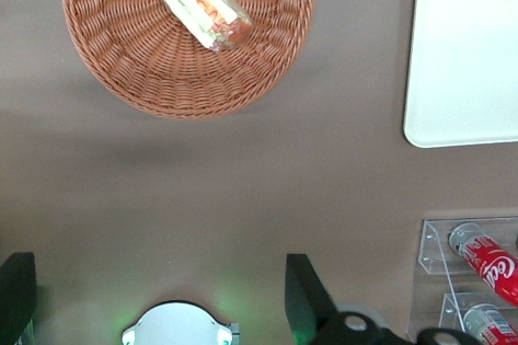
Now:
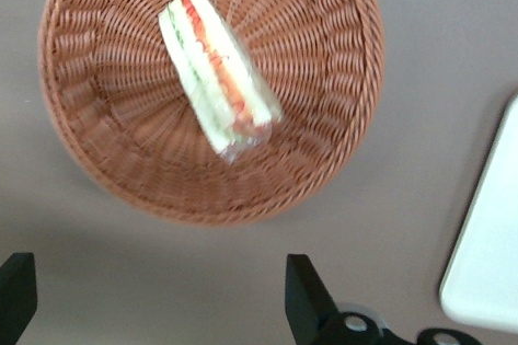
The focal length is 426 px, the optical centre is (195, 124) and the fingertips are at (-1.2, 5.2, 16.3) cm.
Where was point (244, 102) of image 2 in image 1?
[217, 10]
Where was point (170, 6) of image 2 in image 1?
out of view
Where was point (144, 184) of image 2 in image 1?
[164, 97]
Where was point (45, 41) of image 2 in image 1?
[68, 7]
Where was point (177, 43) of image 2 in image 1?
out of view
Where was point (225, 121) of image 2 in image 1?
[207, 26]
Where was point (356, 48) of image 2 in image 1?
out of view
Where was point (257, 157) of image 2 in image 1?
[242, 59]
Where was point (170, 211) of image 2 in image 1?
[187, 111]
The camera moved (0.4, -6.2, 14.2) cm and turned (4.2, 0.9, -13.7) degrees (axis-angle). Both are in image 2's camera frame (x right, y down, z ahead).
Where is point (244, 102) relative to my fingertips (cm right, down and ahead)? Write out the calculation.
In image 1: (217, 10)
Lens distortion: small
Corrected for the turn = (217, 10) rotated by (-4.2, -0.9, 13.7) degrees = (232, 50)
Disparity in y = 50 - 102 = -52 px
Pixels from centre = 50 - 124 = -74 px
Depth = (focal length * move down - pixels from centre * move ahead) / disparity = (426 * (-6.2) - (-74) * 14.2) / (-52) = (-2641.2 - (-1050.8)) / (-52) = -1590.4 / (-52) = 30.6 cm
Right of the camera = (x - centre x) * depth / focal length = (244 - 195) * 30.6 / 426 = 3.5 cm
Down from the camera = (y - centre y) * depth / focal length = (102 - 124) * 30.6 / 426 = -1.6 cm
Offset = (right, down, depth) - fingertips = (3.5, -1.6, 30.6) - (-1.2, 5.2, 16.3) = (4.7, -6.8, 14.3) cm
Between the fingers? no
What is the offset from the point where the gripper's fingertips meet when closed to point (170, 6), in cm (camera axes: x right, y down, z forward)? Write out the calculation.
In image 1: out of view, so can't triangulate
Depth ~ 36.0 cm
Right of the camera = (x - centre x) * depth / focal length = (170 - 195) * 36.0 / 426 = -2.1 cm
Down from the camera = (y - centre y) * depth / focal length = (6 - 124) * 36.0 / 426 = -10.0 cm
Offset = (right, down, depth) - fingertips = (-2.1, -10.0, 36.0) - (-1.2, 5.2, 16.3) = (-0.9, -15.2, 19.7) cm
Between the fingers? no
